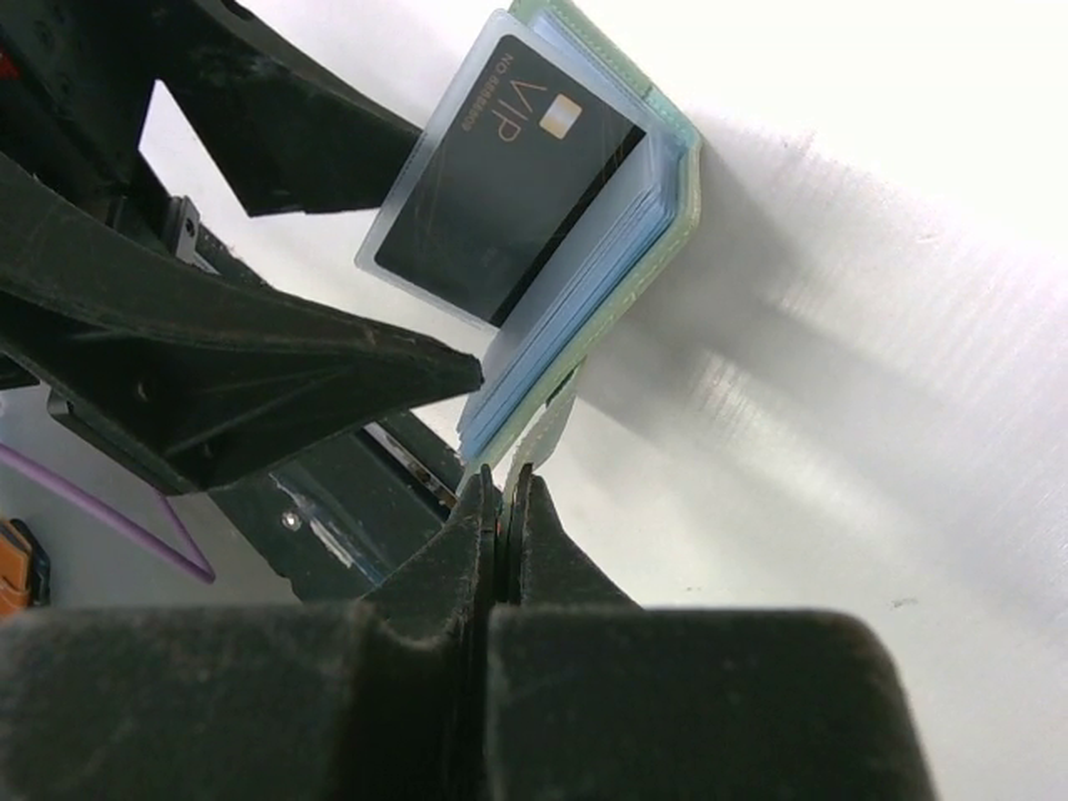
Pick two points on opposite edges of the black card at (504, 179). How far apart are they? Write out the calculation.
Real span ≈ 8.3 cm
Edges: (425, 289), (575, 82)
Span in pixels = √((575 − 425)² + (289 − 82)²) = 256 px
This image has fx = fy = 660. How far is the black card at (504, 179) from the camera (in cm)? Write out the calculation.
Depth = focal length × real span ÷ span in pixels = 660 × 8.3 ÷ 256 = 21.4 cm
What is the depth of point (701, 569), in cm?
22.5
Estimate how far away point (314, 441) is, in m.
0.176
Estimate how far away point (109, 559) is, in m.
0.549
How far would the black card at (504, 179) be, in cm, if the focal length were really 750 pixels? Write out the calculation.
Depth = focal length × real span ÷ span in pixels = 750 × 8.3 ÷ 256 = 24.3 cm
